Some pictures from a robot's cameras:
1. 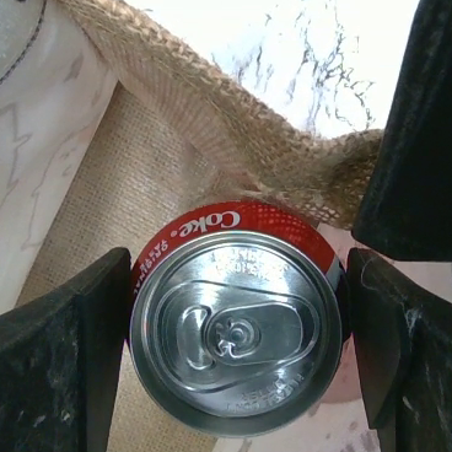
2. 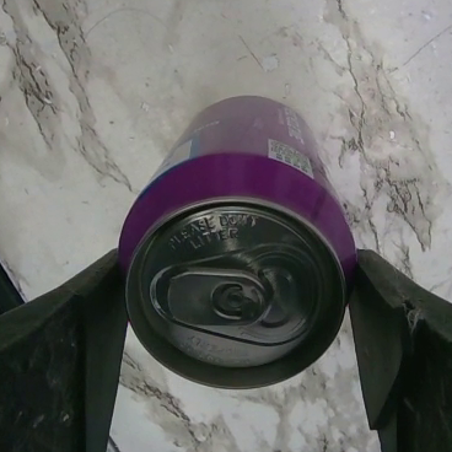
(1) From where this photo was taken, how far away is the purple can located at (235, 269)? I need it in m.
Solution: 0.117 m
